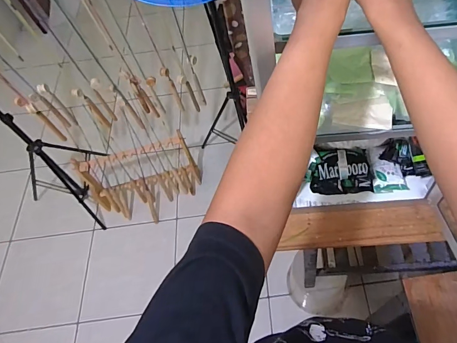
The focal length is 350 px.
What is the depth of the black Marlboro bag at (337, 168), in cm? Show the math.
Opposite edges: (309, 176), (373, 176)
True span ~ 13.6 cm
Apparent span = 373 - 309 = 64 px
Depth = focal length * true span / apparent span = 350 * 13.6 / 64 = 74.4 cm
